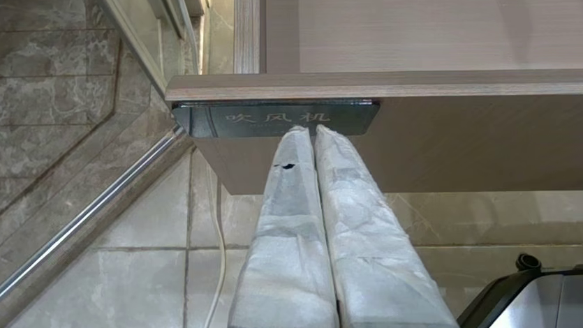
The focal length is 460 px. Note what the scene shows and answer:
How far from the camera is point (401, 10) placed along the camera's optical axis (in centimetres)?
44.1

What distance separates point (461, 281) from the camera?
628 millimetres

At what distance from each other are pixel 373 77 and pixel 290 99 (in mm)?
41

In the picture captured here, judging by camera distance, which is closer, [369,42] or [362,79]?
[362,79]

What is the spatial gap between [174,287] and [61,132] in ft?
0.906

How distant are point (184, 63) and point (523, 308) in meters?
0.519

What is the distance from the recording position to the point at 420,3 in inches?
17.46

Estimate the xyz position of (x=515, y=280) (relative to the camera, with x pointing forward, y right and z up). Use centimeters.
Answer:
(40.7, 19.5, -10.3)

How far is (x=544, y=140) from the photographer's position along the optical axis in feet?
0.928

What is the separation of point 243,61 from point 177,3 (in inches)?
14.66

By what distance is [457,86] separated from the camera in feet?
0.704

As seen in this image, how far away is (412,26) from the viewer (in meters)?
0.437

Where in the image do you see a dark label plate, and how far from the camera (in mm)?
(244,118), 226 mm

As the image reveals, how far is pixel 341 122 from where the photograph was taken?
23.7cm

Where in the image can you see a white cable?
(223,263)

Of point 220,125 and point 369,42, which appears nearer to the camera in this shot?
point 220,125

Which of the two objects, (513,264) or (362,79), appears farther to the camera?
(513,264)

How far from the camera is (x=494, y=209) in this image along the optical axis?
65.6cm

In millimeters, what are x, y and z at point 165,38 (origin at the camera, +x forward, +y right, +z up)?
(623, -176, 175)
